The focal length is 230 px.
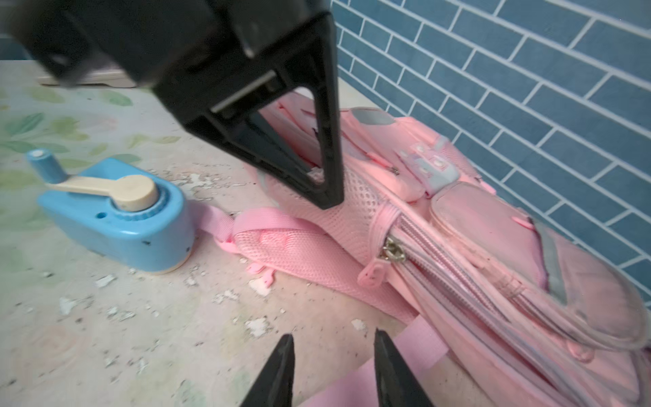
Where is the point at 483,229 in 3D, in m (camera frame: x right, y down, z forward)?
(0.147, 0.015, 0.221)

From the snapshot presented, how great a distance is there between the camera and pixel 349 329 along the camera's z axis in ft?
0.727

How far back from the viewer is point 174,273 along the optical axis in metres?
0.213

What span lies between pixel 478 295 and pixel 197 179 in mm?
309

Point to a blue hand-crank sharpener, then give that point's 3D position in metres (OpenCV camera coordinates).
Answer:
(116,214), at (-0.155, 0.001, 0.165)

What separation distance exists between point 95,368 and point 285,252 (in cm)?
15.2

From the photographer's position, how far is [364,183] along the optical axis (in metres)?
0.124

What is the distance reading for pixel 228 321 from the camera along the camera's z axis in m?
0.200

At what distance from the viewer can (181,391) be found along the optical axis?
165mm

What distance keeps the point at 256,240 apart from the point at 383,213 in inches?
5.48

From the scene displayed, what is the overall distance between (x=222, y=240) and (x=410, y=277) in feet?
0.629

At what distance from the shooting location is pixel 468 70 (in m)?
0.450

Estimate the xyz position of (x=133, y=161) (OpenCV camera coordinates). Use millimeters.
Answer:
(-241, -59, 279)

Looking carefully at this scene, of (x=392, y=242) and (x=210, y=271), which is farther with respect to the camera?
(x=210, y=271)

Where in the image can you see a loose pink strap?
(415,348)

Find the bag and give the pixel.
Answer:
[493, 247]

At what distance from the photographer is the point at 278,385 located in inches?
2.61

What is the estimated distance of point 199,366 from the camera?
0.176 meters

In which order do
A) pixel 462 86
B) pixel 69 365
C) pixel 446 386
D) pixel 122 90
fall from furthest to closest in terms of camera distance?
pixel 462 86, pixel 122 90, pixel 446 386, pixel 69 365
